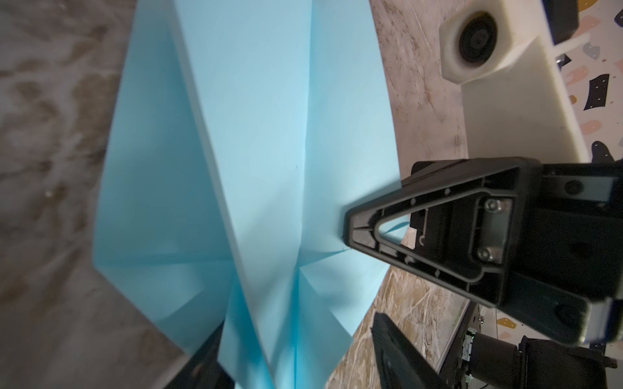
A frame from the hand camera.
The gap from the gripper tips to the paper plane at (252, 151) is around 73 millimeters.
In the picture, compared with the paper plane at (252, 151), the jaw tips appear lower.
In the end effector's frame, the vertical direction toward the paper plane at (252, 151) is up.
